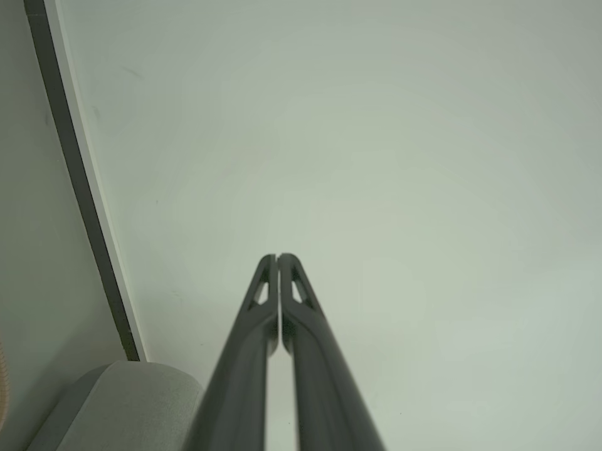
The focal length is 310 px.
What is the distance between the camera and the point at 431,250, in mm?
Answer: 786 millimeters
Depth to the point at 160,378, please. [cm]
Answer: 65.3 centimeters
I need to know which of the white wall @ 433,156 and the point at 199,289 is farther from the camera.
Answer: the point at 199,289
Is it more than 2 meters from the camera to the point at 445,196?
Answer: no
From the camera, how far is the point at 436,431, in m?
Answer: 1.090 meters
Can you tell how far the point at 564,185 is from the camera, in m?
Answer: 0.718 meters
